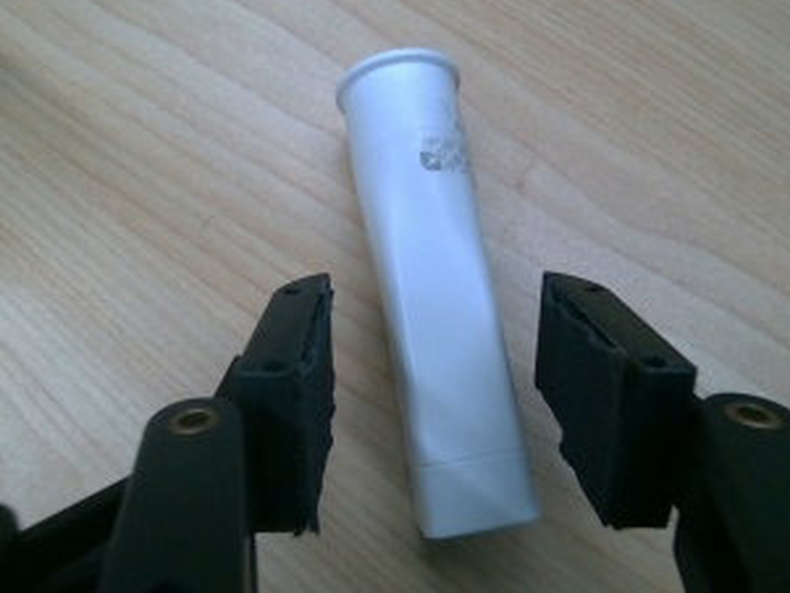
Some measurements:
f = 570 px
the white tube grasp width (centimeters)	1.9
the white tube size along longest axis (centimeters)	8.7
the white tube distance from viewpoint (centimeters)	10.0
